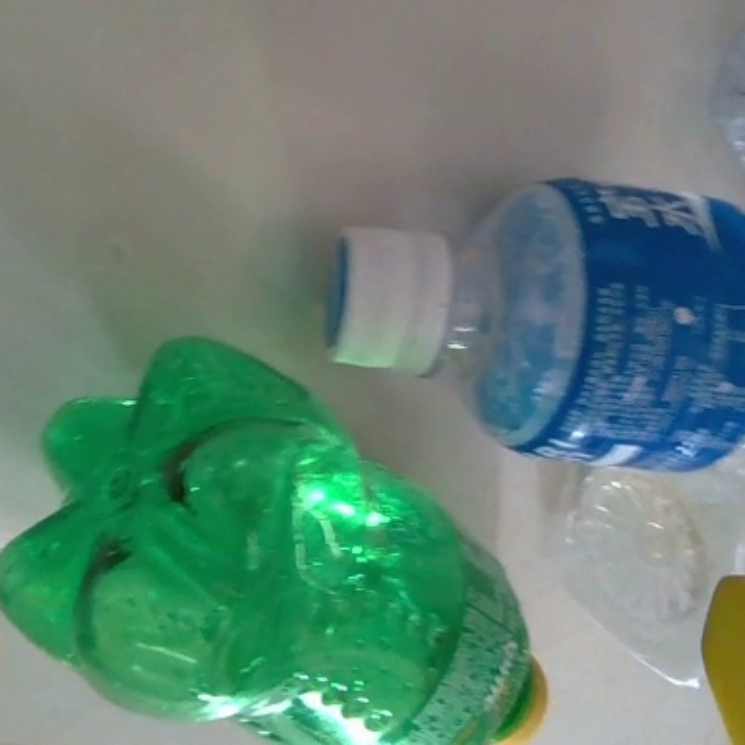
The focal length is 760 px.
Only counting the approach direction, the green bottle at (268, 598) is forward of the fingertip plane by 1.9 cm.
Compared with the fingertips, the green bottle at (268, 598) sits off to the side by 1.2 cm left.
